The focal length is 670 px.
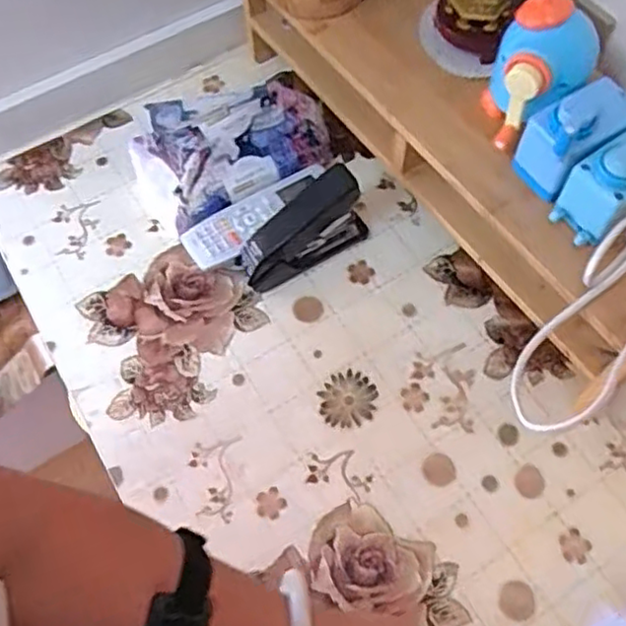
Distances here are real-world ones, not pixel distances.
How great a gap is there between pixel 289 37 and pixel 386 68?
17.1cm

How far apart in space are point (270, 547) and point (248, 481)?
2.09 inches

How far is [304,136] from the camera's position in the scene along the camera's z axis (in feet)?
2.100

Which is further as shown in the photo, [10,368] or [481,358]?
[10,368]

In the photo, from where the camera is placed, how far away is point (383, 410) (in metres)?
0.569

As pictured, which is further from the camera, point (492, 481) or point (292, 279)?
point (292, 279)

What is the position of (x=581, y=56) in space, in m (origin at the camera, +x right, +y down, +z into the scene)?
(0.194, -0.186, 0.484)

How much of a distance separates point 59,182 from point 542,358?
1.611 feet

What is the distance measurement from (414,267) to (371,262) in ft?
0.134

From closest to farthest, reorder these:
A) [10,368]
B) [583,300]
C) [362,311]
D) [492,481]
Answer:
[583,300] → [492,481] → [362,311] → [10,368]

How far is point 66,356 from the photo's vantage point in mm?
592

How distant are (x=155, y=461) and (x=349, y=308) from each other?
0.213 metres

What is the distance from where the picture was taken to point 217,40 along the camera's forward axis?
0.730m

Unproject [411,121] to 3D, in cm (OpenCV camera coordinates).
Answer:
(8.5, -16.6, 58.0)

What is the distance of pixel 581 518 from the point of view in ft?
1.736

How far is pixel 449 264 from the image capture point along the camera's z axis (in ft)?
2.074

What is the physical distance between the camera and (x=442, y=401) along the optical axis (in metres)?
0.571

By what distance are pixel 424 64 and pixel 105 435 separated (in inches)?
16.52

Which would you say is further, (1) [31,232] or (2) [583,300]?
(1) [31,232]

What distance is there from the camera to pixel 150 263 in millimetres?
628

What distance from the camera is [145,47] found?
688mm

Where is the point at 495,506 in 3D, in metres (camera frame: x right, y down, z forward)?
(0.143, 0.151, 0.533)

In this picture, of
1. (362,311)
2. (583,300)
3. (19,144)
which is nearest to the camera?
(583,300)
